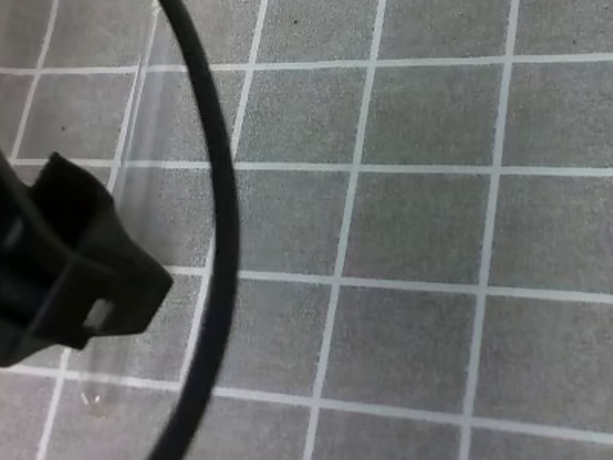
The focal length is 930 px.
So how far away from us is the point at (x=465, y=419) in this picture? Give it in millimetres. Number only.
267

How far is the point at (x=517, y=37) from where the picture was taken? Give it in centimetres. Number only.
29.9

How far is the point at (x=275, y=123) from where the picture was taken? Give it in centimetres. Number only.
32.4

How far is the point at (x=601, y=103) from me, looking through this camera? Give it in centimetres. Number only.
28.0

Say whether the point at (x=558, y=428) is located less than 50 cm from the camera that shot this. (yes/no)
yes

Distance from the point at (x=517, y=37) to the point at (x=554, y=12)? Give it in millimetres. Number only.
14

